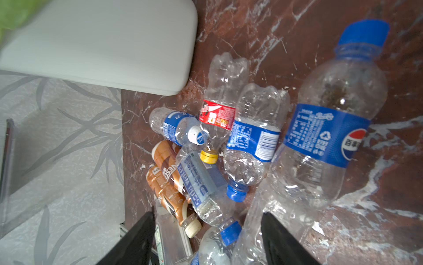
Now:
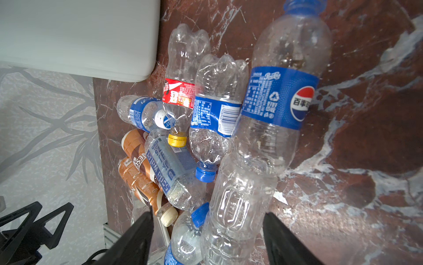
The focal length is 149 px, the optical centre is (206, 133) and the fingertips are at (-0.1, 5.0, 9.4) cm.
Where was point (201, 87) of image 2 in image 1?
[241, 112]
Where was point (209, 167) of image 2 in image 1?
[241, 187]
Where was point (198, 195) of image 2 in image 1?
[228, 213]
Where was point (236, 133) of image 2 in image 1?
[276, 161]
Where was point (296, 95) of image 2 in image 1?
[348, 137]
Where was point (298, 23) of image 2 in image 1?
[353, 70]
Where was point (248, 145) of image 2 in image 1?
[292, 177]
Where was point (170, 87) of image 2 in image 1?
[210, 109]
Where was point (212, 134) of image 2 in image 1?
[247, 156]
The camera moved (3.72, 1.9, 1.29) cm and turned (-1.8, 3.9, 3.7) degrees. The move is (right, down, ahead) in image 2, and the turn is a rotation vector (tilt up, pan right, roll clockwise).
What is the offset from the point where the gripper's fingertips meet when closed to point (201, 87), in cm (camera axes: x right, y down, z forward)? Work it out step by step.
Same point in image 1: (241, 112)
Lens distortion: small
With the camera's turn undone = (241, 112) rotated by (1.8, -3.9, -3.7) degrees = (229, 106)
Shift in x = 229 - 201 = 28 px
Pixels from centre = 229 - 206 = 23 px
Depth = (focal length * move right - pixels from centre * move ahead) / shift = (149 * 3.72 - 23 * 1.29) / 28 = (554.28 - 29.67) / 28 = 524.61 / 28 = 18.7 cm
Right of the camera ≈ -0.6 cm
Down from the camera ≈ -5.5 cm
Offset = (right, down, depth) - fingertips = (-0.6, -5.5, 18.7) - (-0.1, 5.0, 9.4) = (-0.5, -10.5, 9.3) cm
Would closing now pinch that exact spot? no
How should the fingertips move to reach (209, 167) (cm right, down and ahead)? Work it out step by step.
Same point in image 1: (241, 187)
Lens distortion: small
With the camera's turn undone = (241, 187) rotated by (1.8, -3.9, -3.7) degrees = (233, 179)
Shift in x = 233 - 209 = 24 px
Pixels from centre = 233 - 206 = 27 px
Depth = (focal length * move right - pixels from centre * move ahead) / shift = (149 * 3.72 - 27 * 1.29) / 24 = (554.28 - 34.83) / 24 = 519.45 / 24 = 21.6 cm
Right of the camera ≈ 0.4 cm
Down from the camera ≈ 4.6 cm
Offset = (right, down, depth) - fingertips = (0.4, 4.6, 21.6) - (-0.1, 5.0, 9.4) = (0.5, -0.4, 12.2) cm
Would closing now pinch that exact spot? no
